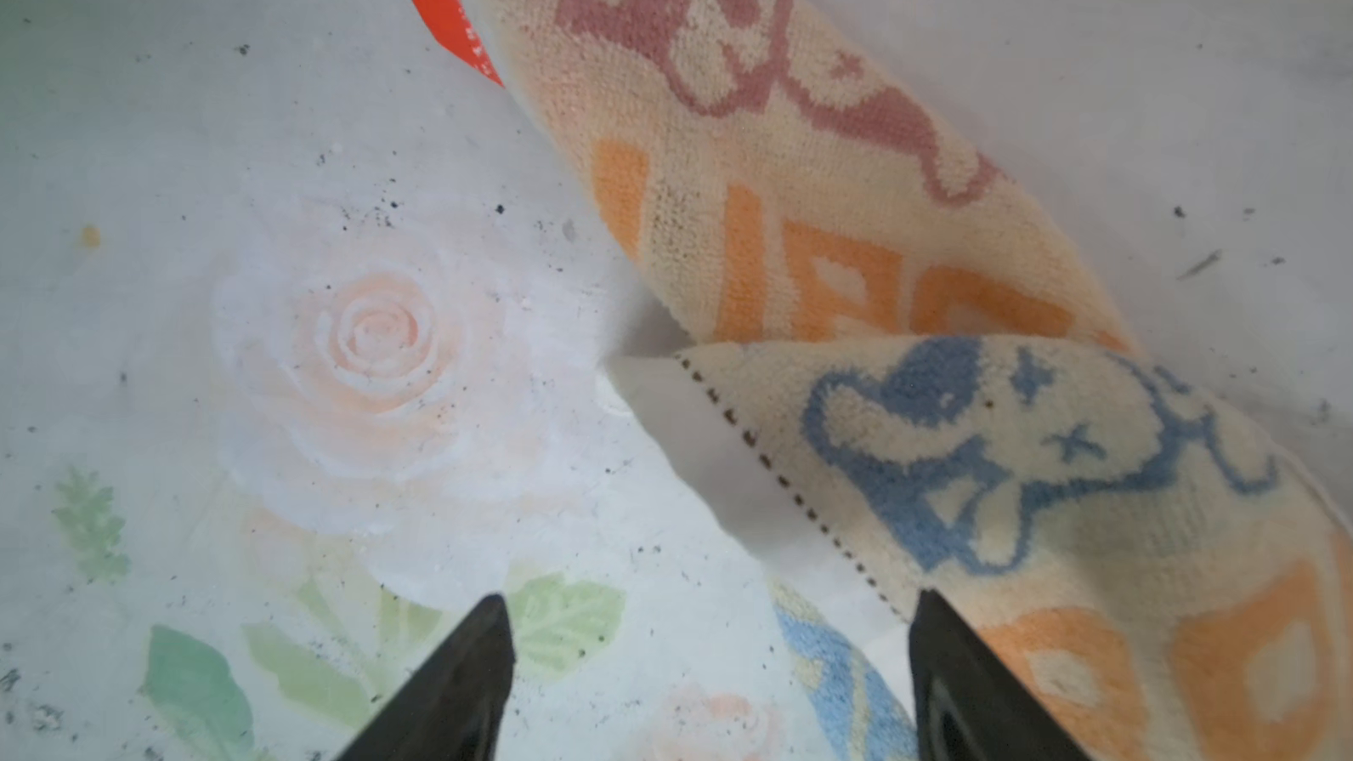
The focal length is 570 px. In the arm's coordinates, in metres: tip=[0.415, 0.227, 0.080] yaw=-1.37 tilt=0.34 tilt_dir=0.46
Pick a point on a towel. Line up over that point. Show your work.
Towel: pixel (921, 419)
Where the gripper would land: (727, 454)
Gap right in the image ≈ 0.037 m
Gap up in the image ≈ 0.028 m
Image right, in the arm's axes = (cos(yaw), sin(yaw)) = (cos(-1.37), sin(-1.37)) = (0.199, -0.980)
Image up, in the arm's axes = (-sin(yaw), cos(yaw)) = (0.980, 0.199)
Move = gap right × image right + gap up × image up = 0.037 × (0.199, -0.980) + 0.028 × (0.980, 0.199) = (0.035, -0.031) m
New position = tip + move = (0.415, 0.227) + (0.035, -0.031) = (0.450, 0.196) m
Length of the move = √(0.035² + (-0.031)²) = 0.047 m
Already lined up (within 0.02 m)? 0.047 ≥ 0.02, so no
